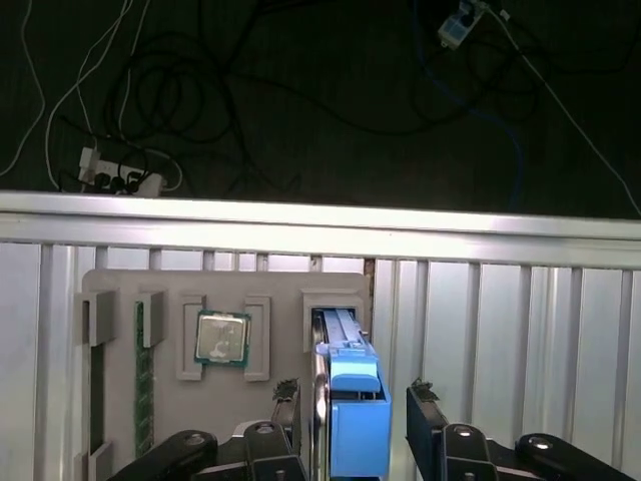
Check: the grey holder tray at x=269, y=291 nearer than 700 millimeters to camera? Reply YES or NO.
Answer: YES
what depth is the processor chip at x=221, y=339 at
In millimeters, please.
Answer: 272 millimeters
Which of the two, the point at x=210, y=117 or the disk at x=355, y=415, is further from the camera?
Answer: the point at x=210, y=117
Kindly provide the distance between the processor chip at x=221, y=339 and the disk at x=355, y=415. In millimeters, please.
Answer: 160 millimeters
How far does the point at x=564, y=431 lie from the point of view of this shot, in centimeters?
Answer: 30.1 centimeters
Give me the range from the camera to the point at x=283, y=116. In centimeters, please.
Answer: 109.6 centimeters
